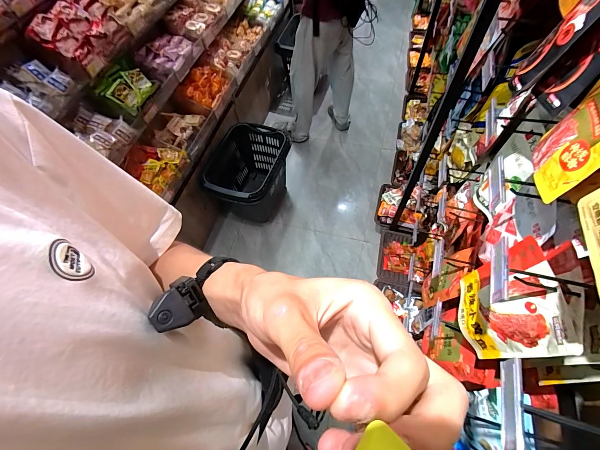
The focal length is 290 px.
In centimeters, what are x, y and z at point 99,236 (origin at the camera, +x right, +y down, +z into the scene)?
(-17.8, 1.0, 25.5)

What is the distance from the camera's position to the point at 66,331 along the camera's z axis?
0.584 feet

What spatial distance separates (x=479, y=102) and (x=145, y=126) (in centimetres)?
138.5

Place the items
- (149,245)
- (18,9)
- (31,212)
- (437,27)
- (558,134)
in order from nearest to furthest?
(31,212) < (149,245) < (558,134) < (18,9) < (437,27)

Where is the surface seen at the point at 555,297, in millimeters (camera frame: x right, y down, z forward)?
(406, 115, 458)

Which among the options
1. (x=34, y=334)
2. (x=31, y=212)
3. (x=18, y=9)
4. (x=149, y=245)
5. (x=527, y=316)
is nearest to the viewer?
(x=34, y=334)

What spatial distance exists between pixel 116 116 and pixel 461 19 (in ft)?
5.568

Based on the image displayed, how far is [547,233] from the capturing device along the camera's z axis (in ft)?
1.716

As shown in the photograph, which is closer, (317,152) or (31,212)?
(31,212)

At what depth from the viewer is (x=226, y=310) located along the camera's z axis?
0.245 metres

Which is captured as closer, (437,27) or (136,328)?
(136,328)

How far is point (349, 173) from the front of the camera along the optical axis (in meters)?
2.140

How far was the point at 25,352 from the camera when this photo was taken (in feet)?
0.522

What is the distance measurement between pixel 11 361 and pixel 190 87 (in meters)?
1.614

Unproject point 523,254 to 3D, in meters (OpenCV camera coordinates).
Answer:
(0.407, 0.054, 0.523)

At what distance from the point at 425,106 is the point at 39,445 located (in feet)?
7.789

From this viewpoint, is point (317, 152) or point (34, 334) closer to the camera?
point (34, 334)

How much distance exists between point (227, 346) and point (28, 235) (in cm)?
27.0

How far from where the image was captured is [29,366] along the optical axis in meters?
0.159

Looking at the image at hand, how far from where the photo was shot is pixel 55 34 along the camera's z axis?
1.025 m

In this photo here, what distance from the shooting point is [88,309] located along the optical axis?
19.4 centimetres

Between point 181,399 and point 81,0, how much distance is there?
4.915 ft

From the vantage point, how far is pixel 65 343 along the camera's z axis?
17.7 centimetres
